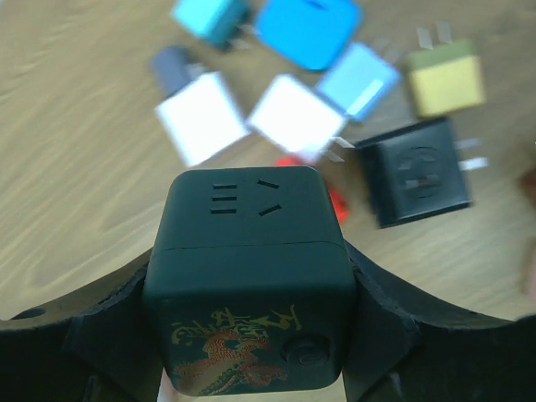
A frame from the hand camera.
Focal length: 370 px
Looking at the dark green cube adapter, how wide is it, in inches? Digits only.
2.1
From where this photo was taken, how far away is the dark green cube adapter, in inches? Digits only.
3.6
